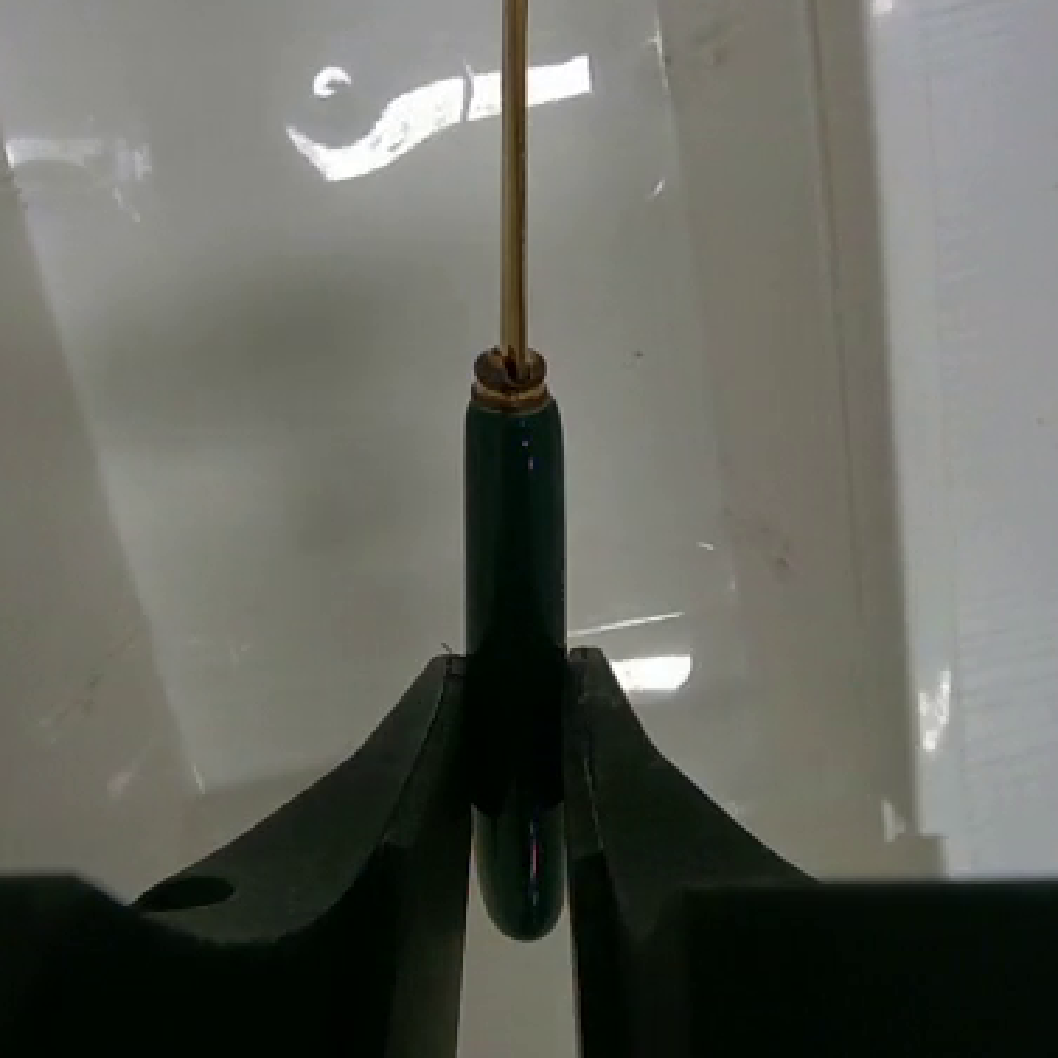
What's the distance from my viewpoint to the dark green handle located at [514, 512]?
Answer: 4.7 in
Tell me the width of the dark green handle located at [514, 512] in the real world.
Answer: 0.4 in
